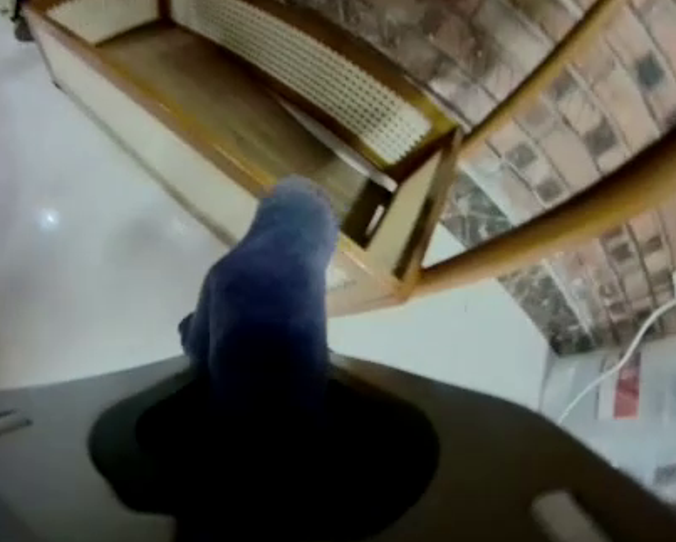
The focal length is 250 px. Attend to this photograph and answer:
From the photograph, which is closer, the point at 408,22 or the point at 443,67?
the point at 408,22

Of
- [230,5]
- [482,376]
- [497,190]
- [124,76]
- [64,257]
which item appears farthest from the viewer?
[482,376]

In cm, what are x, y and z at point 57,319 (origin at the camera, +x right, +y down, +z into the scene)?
(-36.1, 8.6, 20.9)

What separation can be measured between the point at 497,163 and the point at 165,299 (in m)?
0.571

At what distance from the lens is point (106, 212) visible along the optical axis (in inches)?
10.31

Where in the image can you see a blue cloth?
(265,297)

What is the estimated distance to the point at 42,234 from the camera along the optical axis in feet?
0.676

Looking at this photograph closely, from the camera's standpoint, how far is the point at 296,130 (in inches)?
15.30

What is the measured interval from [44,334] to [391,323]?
54.6 centimetres

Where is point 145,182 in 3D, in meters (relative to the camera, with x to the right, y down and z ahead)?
(-0.292, -0.132, 0.296)

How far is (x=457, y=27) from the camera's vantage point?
27.5cm

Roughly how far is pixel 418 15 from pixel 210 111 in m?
0.368

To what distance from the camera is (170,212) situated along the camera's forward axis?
12.15 inches

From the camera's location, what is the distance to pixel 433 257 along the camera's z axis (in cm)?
53.5

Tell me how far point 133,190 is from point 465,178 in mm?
582

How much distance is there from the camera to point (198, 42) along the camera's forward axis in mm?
327

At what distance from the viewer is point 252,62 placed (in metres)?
0.350

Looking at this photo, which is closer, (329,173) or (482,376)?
(329,173)
